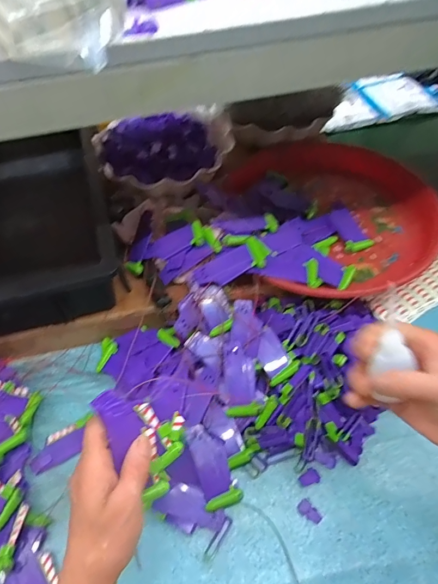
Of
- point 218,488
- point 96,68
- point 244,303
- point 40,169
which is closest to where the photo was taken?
point 96,68

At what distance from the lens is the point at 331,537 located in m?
0.40

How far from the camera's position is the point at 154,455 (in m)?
0.32

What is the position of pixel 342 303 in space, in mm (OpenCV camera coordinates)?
(160, 16, 510)

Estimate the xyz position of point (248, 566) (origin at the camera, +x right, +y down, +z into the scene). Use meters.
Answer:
(0.031, 0.287, 0.387)

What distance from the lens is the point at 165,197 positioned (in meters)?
0.59

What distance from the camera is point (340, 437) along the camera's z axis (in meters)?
0.46

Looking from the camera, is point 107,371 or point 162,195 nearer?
point 107,371

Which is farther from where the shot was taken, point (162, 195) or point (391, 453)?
point (162, 195)

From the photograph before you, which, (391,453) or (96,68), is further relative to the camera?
(391,453)

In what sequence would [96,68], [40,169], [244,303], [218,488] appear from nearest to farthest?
[96,68], [218,488], [244,303], [40,169]

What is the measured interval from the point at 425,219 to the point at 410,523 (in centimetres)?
38.8

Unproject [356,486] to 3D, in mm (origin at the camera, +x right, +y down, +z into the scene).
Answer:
(157, 224, 437)

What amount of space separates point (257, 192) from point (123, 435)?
0.45 metres

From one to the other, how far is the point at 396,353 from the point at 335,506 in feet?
0.74

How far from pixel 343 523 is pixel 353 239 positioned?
37.1 centimetres

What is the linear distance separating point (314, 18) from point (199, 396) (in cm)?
38.2

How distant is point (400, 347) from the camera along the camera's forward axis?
0.30 meters

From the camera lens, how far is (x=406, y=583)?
14.92 inches

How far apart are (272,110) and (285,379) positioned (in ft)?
1.43

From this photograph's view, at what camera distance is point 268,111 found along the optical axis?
0.65m

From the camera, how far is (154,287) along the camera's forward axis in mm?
514

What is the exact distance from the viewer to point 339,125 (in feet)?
2.94
